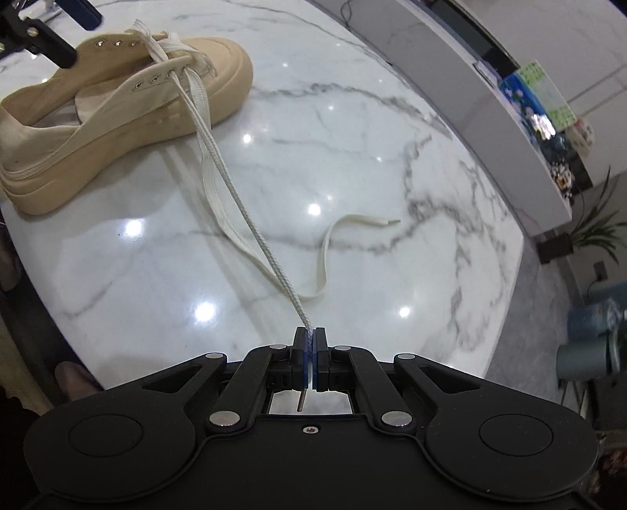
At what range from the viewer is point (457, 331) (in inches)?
12.06

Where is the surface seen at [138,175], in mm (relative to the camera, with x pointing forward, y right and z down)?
(206, -143, -74)

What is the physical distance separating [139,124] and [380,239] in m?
0.243

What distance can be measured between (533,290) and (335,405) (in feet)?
4.959

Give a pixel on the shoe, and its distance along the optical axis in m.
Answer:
[98,130], 0.140 m

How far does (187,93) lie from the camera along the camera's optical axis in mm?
175

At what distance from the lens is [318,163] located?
28.5 cm

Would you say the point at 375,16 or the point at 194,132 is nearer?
the point at 194,132

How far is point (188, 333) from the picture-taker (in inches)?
7.65

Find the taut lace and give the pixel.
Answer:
[251,224]

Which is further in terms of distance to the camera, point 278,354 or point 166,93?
point 166,93

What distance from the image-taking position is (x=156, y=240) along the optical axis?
0.659 ft

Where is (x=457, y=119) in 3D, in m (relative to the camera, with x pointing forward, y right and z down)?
(1.223, 0.741, -0.734)

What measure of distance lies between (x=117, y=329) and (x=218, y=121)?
7.68 inches

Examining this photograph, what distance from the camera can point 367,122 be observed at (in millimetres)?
338

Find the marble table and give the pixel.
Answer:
(392, 157)

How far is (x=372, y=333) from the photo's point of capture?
257mm

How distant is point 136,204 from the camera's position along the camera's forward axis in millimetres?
200

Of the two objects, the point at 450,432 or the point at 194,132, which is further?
the point at 194,132

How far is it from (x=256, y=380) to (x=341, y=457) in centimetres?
3.9
